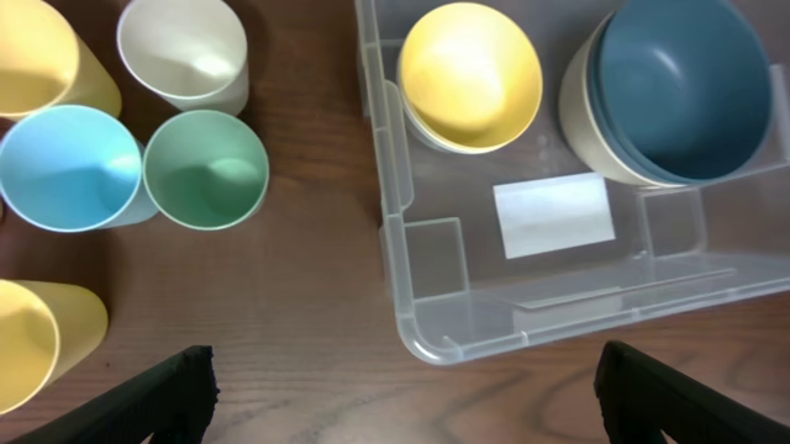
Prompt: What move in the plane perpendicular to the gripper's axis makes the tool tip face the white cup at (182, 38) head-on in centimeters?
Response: Left 15.7cm / up 6.5cm

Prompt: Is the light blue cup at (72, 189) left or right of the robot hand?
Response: Left

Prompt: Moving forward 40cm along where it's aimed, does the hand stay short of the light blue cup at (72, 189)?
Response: No

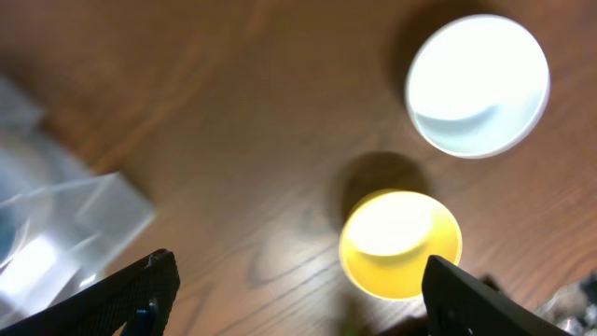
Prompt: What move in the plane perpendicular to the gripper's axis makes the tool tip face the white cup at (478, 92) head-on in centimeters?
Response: Right 18.4cm / up 1.3cm

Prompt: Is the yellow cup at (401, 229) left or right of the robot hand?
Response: Right

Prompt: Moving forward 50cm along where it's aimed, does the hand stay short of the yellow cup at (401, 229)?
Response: No

